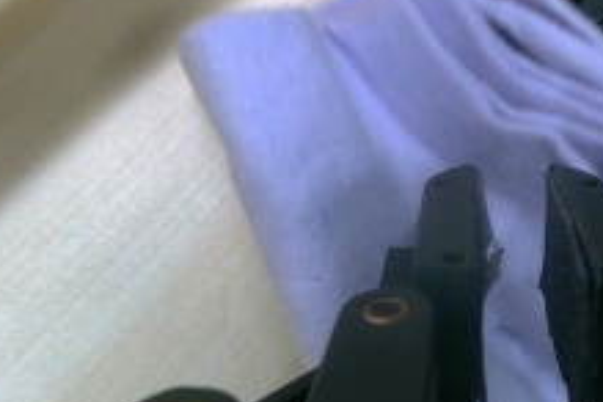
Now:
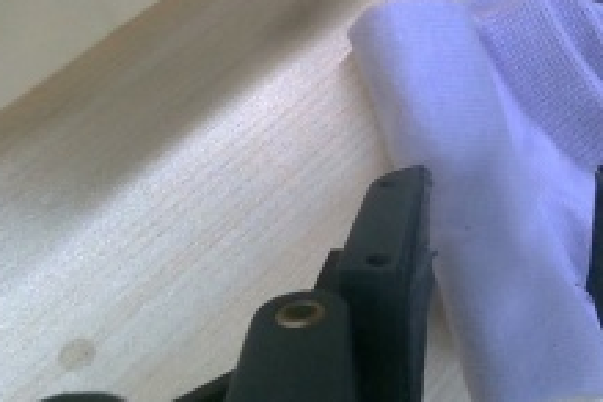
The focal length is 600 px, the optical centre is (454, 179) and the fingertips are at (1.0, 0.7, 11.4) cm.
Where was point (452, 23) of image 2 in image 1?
[283, 40]
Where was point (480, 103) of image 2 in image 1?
[327, 129]
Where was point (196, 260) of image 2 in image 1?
[40, 334]
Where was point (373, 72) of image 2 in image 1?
[211, 103]
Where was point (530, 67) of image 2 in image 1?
[398, 75]
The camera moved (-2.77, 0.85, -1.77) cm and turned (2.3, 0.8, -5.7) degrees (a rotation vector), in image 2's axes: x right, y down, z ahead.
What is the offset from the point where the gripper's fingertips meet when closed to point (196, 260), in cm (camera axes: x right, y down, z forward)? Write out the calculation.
In image 1: (40, 334)
Lens distortion: small
Corrected for the turn = (40, 334) rotated by (-2.3, -0.8, 5.7) degrees = (8, 318)
Parallax in x = 8 − 196 = -188 px
Pixels from centre = 8 − 454 = -446 px
Depth = (focal length × move right − pixels from centre × move ahead) / parallax = (600 × (-2.77) − (-446) × (-1.77)) / (-188) = (-1662 − 789.42) / (-188) = -2451.42 / (-188) = 13.0 cm
Right of the camera = (x − centre x) × depth / focal length = (196 − 454) × 13.0 / 600 = -5.6 cm
Down from the camera = (y − centre y) × depth / focal length = (260 − 179) × 13.0 / 600 = 1.8 cm
Offset = (right, down, depth) − fingertips = (-5.6, 1.8, 13.0) − (1.0, 0.7, 11.4) = (-6.6, 1.1, 1.6) cm
Between the fingers? no
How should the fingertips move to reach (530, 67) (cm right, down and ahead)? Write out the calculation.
In image 1: (398, 75)
Lens distortion: small
Corrected for the turn = (398, 75) rotated by (-2.3, -0.8, 5.7) degrees = (399, 94)
Parallax in x = 399 − 530 = -131 px
Pixels from centre = 399 − 454 = -55 px
Depth = (focal length × move right − pixels from centre × move ahead) / parallax = (600 × (-2.77) − (-55) × (-1.77)) / (-131) = (-1662 − 97.35) / (-131) = -1759.35 / (-131) = 13.4 cm
Right of the camera = (x − centre x) × depth / focal length = (530 − 454) × 13.4 / 600 = 1.7 cm
Down from the camera = (y − centre y) × depth / focal length = (67 − 179) × 13.4 / 600 = -2.5 cm
Offset = (right, down, depth) − fingertips = (1.7, -2.5, 13.4) − (1.0, 0.7, 11.4) = (0.7, -3.2, 2.0) cm
Between the fingers? no
